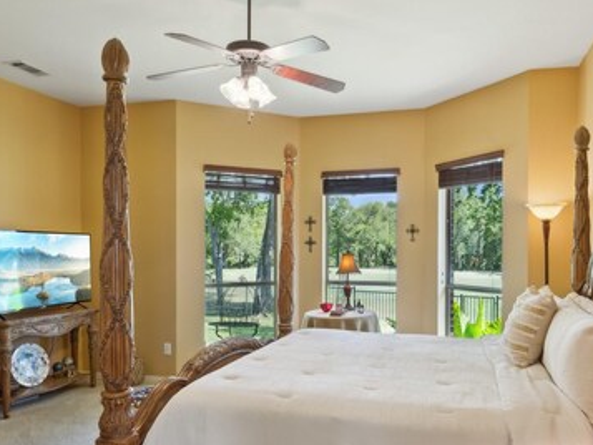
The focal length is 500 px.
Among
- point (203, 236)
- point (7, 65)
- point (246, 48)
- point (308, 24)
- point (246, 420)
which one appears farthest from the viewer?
point (203, 236)

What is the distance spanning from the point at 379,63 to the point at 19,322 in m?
3.53

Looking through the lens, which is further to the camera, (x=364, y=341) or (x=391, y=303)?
(x=391, y=303)

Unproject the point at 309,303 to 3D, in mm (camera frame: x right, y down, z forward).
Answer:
(170, 901, 5571)

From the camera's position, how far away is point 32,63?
4.32 meters

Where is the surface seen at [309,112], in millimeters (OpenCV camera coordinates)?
(166, -1154, 5369)

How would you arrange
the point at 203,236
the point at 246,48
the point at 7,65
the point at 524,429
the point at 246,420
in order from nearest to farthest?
the point at 524,429, the point at 246,420, the point at 246,48, the point at 7,65, the point at 203,236

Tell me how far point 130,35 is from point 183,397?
2.62 m

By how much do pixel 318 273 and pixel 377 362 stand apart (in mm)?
3023

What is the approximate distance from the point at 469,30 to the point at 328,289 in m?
3.14

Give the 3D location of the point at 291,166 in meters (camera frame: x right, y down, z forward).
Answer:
(-0.02, -0.43, 3.98)

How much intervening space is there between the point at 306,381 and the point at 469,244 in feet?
9.88

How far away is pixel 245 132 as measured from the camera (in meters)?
5.41

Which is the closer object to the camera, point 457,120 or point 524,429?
point 524,429

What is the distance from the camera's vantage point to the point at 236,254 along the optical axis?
555 centimetres

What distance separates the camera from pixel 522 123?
3963 millimetres

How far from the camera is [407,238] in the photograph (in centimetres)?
510

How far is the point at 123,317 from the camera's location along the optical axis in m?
2.13

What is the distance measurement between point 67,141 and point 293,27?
308 centimetres

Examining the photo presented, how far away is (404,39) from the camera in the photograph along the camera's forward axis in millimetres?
3483

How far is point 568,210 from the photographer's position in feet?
12.2

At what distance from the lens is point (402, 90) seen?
4.56m
